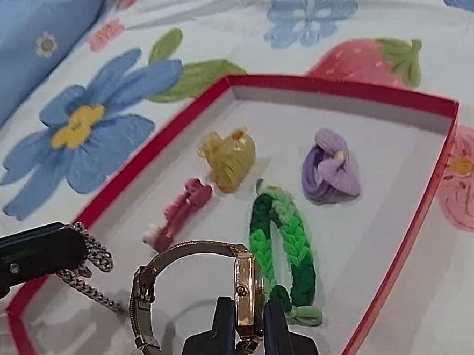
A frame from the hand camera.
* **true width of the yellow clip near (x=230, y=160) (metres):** 0.035
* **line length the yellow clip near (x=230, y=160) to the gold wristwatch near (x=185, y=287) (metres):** 0.090
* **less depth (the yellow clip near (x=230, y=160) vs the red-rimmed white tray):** red-rimmed white tray
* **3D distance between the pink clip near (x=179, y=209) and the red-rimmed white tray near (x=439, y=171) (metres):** 0.166
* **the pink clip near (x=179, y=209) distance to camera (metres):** 0.221
